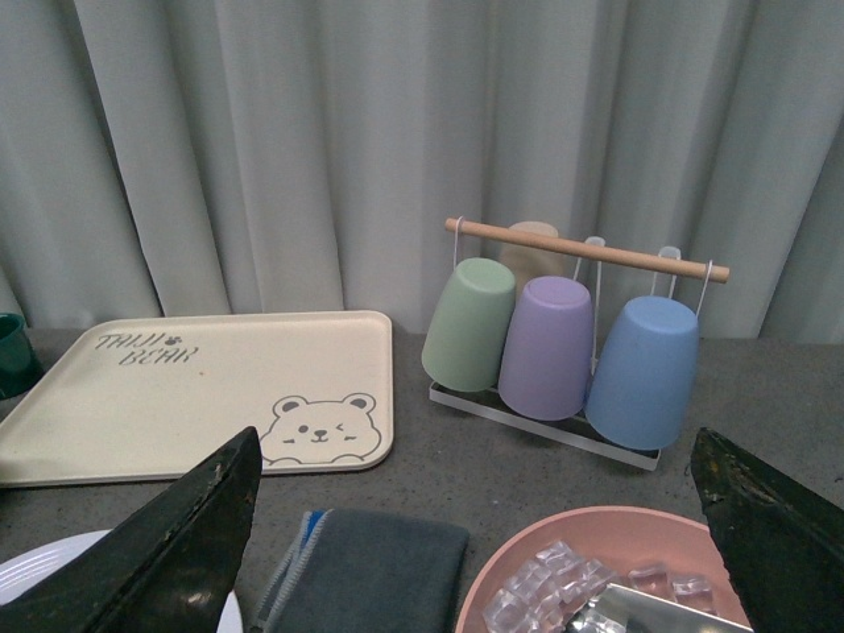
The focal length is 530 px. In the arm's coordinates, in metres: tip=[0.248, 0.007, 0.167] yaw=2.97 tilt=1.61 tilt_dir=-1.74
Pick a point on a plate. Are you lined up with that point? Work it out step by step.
Plate: pixel (21, 572)
Where the gripper would land if it went straight down: below the picture
Error right in the picture ≈ -0.297 m
Error up in the picture ≈ 0.160 m
Picture right, in the arm's axes = (cos(yaw), sin(yaw)) = (cos(2.97), sin(2.97)) = (-0.985, 0.171)
Picture up, in the arm's axes = (-sin(yaw), cos(yaw)) = (-0.171, -0.985)
Move = error right * picture right + error up * picture up = -0.297 * (-0.985, 0.171) + 0.160 * (-0.171, -0.985) = (0.265, -0.208) m
New position = tip + move = (0.248, 0.007) + (0.265, -0.208) = (0.513, -0.201) m
Distance to move = sqrt(0.265^2 + (-0.208)^2) = 0.337 m
Lined up (within 0.02 m)? 0.337 >= 0.02, so no
